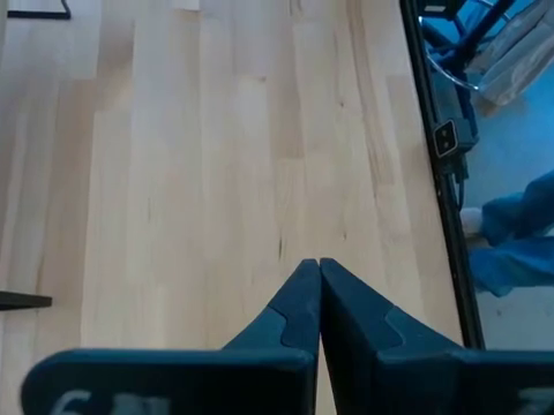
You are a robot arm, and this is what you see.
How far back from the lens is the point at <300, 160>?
52.5 cm

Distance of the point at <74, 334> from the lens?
42.8 cm

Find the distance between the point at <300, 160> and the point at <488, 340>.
124.4 cm

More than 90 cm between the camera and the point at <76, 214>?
no

